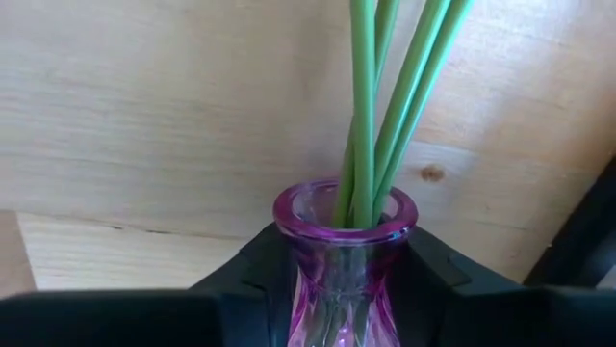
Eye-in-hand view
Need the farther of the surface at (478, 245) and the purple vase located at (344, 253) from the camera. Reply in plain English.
The surface at (478, 245) is more distant.

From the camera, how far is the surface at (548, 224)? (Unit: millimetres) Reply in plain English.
It's 123 mm away.

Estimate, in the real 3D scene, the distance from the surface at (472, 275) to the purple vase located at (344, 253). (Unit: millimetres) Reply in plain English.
That's roughly 29 mm.

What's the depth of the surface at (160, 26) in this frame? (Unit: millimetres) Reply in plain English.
Close to 82 mm.

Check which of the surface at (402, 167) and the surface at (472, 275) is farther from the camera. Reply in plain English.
The surface at (402, 167) is further.

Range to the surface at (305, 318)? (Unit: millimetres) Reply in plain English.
It's about 86 mm away.

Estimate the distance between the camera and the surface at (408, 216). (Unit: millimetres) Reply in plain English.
It's roughly 83 mm from the lens.

